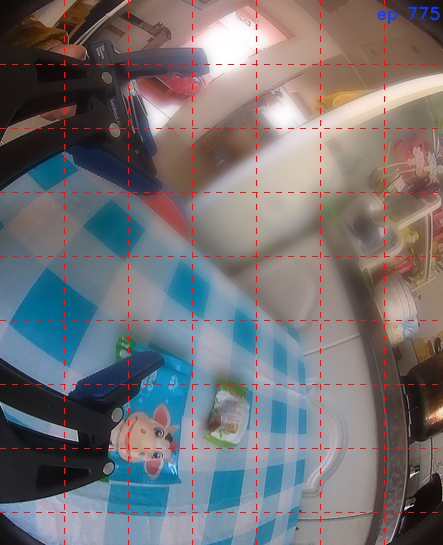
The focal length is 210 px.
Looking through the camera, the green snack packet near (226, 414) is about 176mm away.
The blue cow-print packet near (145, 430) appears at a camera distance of 116mm.
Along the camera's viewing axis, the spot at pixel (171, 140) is 1900mm out.
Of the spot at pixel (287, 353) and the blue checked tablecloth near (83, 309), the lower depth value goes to the blue checked tablecloth near (83, 309).
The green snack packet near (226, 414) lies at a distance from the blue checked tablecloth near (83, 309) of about 163mm.
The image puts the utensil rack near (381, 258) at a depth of 432mm.
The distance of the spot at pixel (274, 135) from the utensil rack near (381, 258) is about 2136mm.
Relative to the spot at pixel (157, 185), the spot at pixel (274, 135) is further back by 1859mm.
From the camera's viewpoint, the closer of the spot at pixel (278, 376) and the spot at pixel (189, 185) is the spot at pixel (278, 376).
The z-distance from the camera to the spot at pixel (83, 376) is 116mm.
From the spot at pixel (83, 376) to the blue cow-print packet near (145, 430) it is 59mm.
